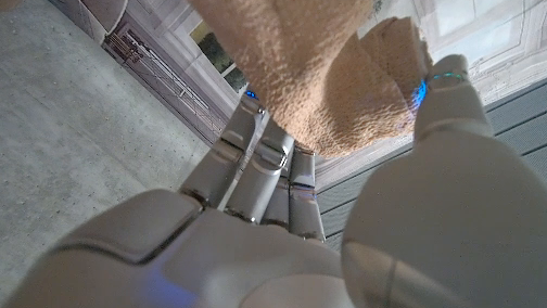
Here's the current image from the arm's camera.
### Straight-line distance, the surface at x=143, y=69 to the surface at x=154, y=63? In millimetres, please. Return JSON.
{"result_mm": 37}

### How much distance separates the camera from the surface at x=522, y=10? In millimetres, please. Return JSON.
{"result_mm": 546}

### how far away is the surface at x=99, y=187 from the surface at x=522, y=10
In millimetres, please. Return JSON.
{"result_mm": 1081}

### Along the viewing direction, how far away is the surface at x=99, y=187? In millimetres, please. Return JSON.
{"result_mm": 617}

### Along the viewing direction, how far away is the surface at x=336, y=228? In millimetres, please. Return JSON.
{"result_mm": 1604}

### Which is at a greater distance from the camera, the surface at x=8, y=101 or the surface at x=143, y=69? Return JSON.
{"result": "surface at x=143, y=69"}

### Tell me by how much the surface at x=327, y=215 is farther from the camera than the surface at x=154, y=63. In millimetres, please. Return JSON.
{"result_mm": 1006}

